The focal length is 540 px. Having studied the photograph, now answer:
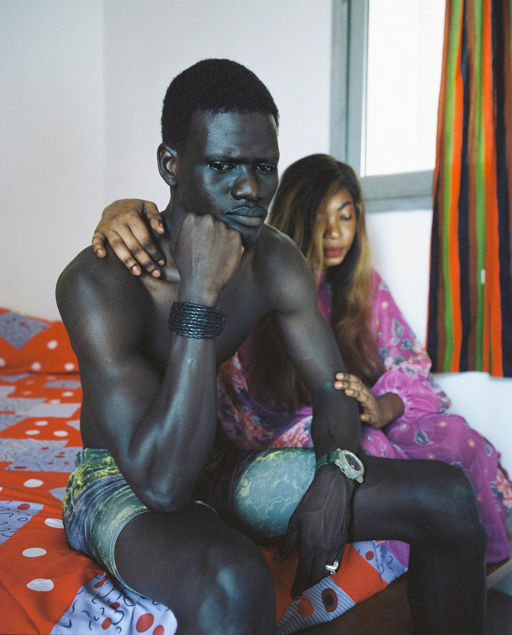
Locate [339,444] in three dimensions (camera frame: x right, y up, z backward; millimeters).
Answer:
(161, -244, -1037)

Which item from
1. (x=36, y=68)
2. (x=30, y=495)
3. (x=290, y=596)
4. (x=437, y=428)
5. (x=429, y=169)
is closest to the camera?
(x=290, y=596)

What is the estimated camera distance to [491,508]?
1.53m

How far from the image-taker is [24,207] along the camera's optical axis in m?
3.22

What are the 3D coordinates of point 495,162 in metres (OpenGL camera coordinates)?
(0.76, 0.49, -1.71)

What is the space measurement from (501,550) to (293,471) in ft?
2.79

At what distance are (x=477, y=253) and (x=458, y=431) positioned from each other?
1.97 ft

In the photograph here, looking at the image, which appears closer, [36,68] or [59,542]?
[59,542]

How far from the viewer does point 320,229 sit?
182cm

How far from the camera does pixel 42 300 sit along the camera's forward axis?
10.8 ft

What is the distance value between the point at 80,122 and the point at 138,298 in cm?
282

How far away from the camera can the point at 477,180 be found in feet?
5.83

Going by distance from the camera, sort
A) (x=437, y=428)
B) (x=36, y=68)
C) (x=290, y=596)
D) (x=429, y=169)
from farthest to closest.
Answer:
(x=36, y=68) → (x=429, y=169) → (x=437, y=428) → (x=290, y=596)

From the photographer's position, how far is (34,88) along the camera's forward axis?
3.19 meters

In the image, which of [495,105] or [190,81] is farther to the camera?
[495,105]

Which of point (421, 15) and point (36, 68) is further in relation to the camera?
point (36, 68)

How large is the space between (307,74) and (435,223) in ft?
3.11

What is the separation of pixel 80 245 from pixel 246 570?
3037mm

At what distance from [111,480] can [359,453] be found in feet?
1.54

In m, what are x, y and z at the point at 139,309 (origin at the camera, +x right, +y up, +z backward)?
(-0.21, 0.01, -0.97)

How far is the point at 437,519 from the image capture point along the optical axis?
911 millimetres

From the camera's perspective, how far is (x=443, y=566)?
925 millimetres

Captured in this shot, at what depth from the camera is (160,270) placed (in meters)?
1.04
